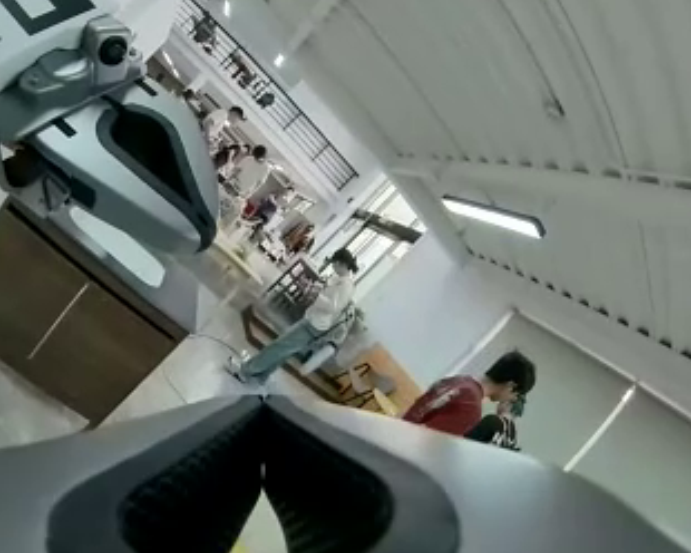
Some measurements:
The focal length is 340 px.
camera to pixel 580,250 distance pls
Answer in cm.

~279.6 cm

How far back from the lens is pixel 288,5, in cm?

~270.7 cm

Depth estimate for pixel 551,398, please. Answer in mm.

~3367 mm

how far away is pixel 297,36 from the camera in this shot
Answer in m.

~2.890 m

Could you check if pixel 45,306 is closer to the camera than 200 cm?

Yep

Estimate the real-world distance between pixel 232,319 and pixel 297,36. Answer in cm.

~322.0 cm

